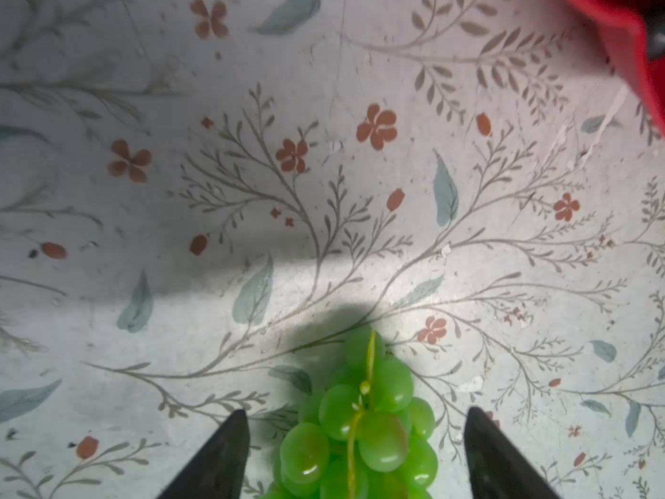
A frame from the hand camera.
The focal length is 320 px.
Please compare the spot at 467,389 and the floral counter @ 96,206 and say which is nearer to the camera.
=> Going with the floral counter @ 96,206.
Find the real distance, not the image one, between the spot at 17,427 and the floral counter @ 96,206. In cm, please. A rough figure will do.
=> It comes to 10 cm.
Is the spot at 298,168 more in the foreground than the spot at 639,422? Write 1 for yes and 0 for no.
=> 1
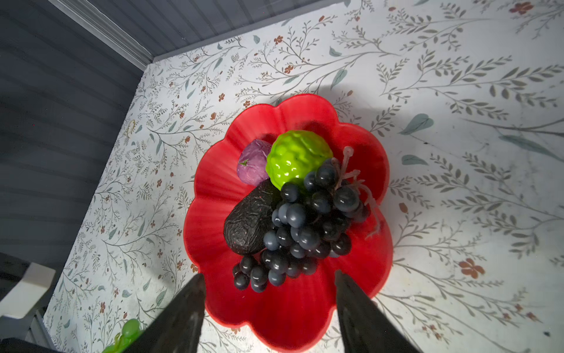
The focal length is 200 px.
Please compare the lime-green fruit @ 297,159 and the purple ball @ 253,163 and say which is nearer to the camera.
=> Going with the lime-green fruit.
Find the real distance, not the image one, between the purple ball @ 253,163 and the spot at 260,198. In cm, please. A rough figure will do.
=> It comes to 4 cm.
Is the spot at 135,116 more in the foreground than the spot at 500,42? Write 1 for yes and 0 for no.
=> 0
